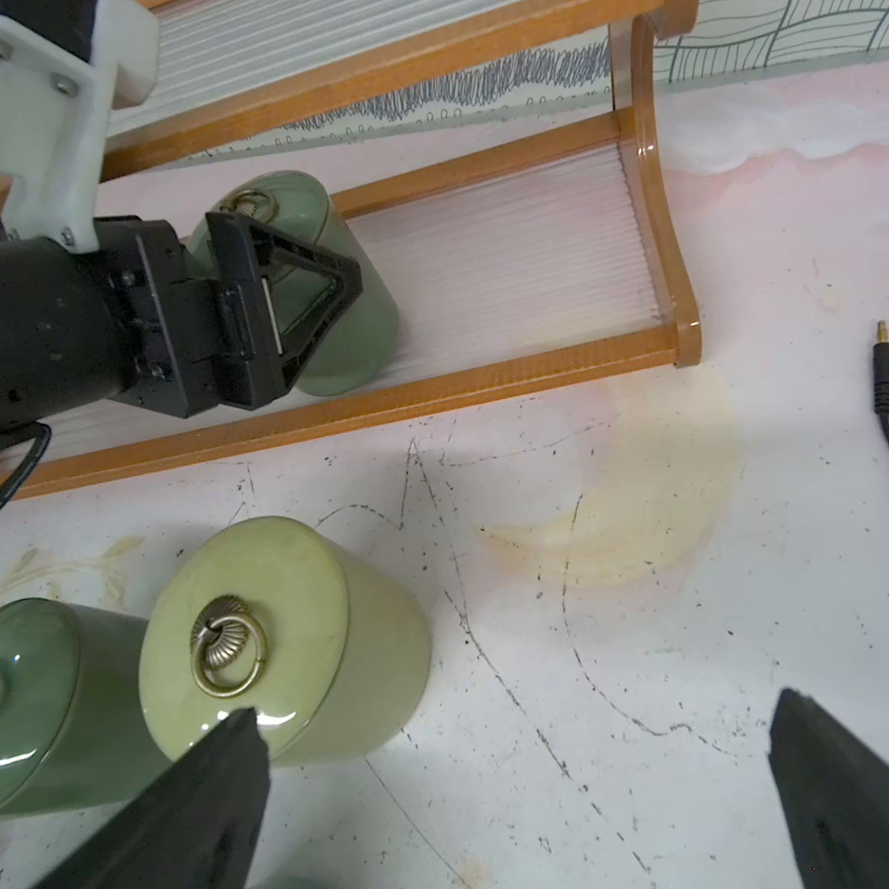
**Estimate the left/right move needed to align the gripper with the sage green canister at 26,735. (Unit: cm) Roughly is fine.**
18 centimetres left

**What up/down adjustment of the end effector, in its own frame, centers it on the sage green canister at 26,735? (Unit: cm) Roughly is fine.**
9 centimetres down

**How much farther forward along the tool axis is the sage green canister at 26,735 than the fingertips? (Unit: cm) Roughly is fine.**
approximately 6 centimetres

